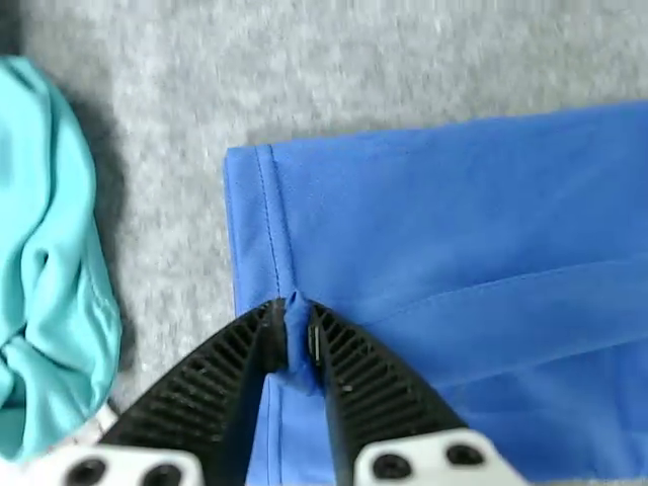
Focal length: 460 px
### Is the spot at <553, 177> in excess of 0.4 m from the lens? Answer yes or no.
No.

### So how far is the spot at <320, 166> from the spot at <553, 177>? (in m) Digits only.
0.089

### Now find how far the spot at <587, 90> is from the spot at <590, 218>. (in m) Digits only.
0.056

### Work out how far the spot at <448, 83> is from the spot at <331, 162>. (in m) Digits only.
0.062

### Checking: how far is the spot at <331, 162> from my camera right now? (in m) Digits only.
0.178

